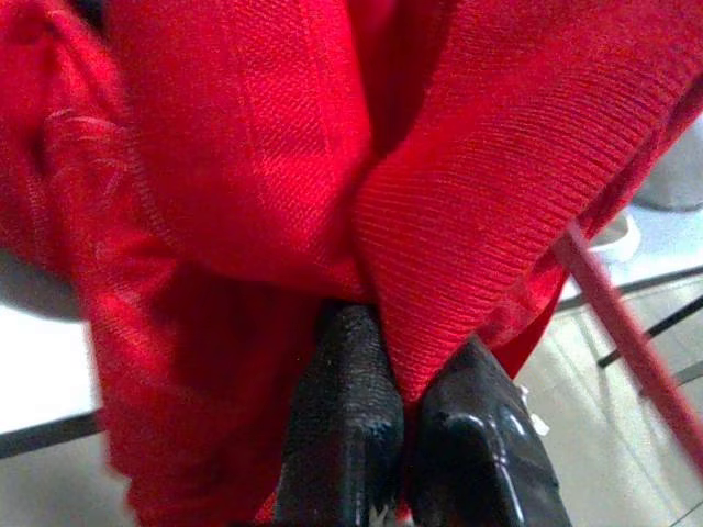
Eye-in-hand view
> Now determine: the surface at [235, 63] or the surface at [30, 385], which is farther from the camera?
The surface at [30, 385].
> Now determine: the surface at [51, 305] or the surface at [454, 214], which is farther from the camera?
The surface at [51, 305].
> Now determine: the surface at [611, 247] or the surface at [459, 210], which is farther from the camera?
The surface at [611, 247].
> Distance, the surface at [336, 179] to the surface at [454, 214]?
Approx. 0.8 in.
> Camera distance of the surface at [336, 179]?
Approx. 2.9 in.
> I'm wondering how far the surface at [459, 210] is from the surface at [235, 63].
Approx. 1.6 in.
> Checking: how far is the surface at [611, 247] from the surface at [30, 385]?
Approx. 11.3 in.
